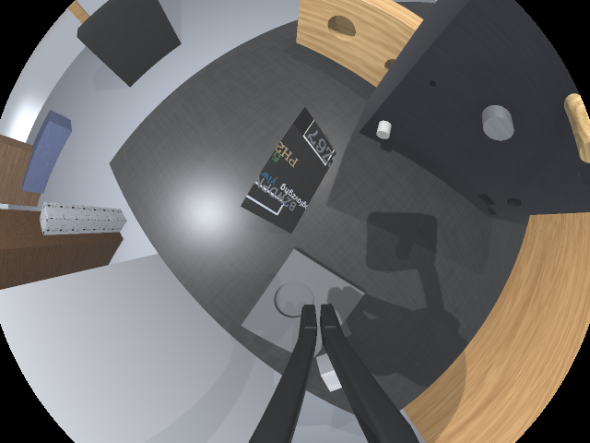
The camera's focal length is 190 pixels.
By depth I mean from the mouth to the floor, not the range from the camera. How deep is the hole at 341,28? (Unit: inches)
0.6
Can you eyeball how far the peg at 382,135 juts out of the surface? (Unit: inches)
0.4
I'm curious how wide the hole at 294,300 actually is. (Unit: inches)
1.2
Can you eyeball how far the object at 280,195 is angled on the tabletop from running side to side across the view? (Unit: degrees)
60
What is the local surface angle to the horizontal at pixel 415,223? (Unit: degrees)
0
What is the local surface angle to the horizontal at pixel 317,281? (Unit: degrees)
0
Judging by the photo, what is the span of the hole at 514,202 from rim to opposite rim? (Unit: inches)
0.8
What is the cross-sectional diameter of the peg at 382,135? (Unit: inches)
0.4
